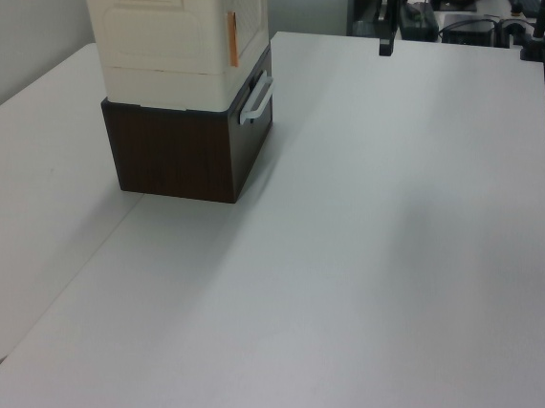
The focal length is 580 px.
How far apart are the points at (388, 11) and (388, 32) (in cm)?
3.2
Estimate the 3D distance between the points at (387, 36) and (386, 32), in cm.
1.5
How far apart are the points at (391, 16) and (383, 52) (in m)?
0.071
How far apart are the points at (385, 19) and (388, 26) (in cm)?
1.4
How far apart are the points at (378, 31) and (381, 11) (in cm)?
3.4
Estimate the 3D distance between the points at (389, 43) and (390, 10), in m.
0.076
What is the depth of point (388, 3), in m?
0.955
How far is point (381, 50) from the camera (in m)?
1.035
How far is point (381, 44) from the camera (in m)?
1.029
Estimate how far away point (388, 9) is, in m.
0.961
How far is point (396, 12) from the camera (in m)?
0.982
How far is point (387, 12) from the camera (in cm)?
97.7
